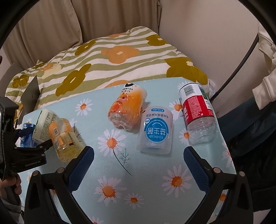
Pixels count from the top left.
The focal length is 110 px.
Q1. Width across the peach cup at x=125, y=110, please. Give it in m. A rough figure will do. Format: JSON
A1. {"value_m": 0.05}

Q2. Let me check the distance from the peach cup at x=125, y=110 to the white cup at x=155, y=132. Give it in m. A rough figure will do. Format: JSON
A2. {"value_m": 0.07}

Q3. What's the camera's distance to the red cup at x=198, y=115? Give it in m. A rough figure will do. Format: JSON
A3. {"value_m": 0.18}

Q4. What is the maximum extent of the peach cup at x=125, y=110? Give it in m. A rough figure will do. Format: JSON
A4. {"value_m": 0.10}

